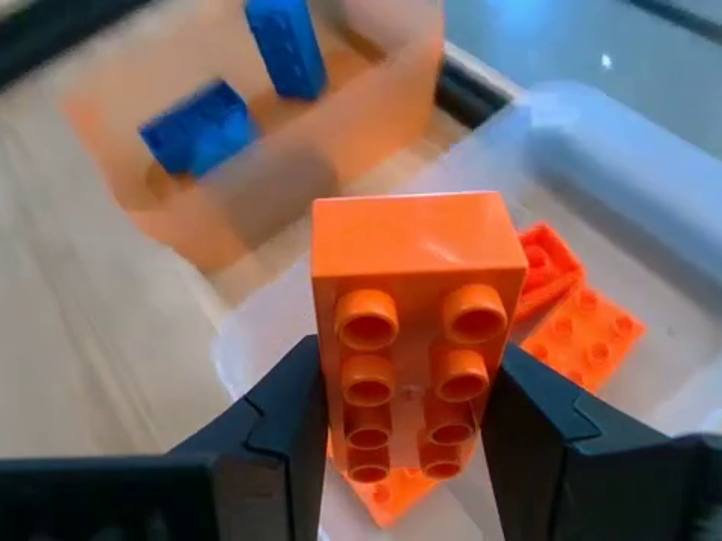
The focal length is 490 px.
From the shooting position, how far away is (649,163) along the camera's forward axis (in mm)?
196

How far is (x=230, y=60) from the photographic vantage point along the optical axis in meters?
0.32

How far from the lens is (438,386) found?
3.18 inches

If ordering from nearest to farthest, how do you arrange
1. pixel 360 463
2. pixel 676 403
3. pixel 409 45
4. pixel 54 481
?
pixel 54 481 < pixel 360 463 < pixel 676 403 < pixel 409 45

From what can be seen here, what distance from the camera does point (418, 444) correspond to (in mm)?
102

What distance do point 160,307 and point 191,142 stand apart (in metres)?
0.10

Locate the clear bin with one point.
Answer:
[703,286]

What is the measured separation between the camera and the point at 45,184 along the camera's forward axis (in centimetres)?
32.8

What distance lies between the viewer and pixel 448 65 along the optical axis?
299 millimetres

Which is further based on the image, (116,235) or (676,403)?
(116,235)

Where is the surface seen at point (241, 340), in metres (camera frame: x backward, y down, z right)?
(-0.181, 0.026, -0.045)

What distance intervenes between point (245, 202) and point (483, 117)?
0.14m

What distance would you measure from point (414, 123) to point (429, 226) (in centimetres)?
22.0

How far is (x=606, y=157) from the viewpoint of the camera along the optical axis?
0.21m

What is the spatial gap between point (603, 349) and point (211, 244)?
187mm

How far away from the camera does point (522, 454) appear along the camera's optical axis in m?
0.07

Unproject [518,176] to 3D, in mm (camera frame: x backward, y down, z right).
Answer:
(-247, -47, 79)

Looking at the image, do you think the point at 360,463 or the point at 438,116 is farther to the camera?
the point at 438,116
